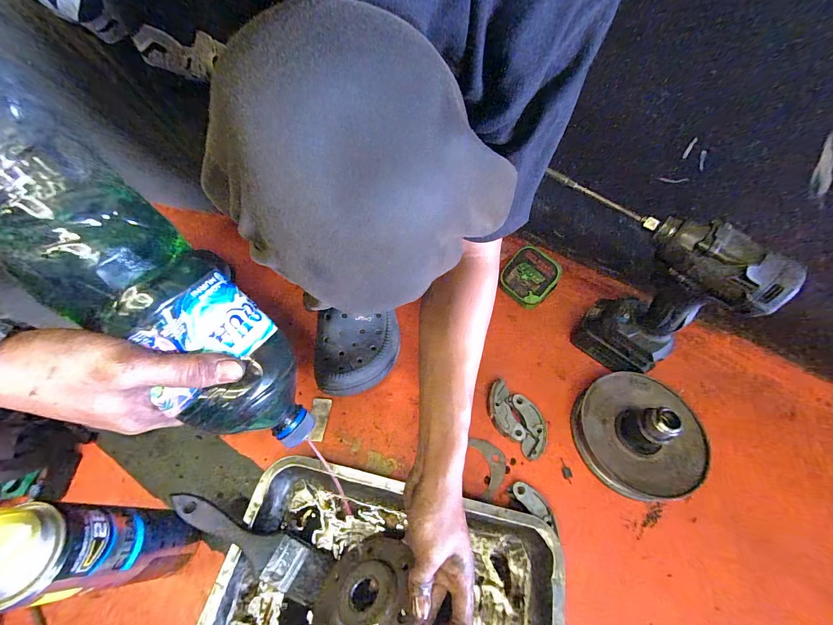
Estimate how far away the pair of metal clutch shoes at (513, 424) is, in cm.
48.7
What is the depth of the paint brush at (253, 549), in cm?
37.0
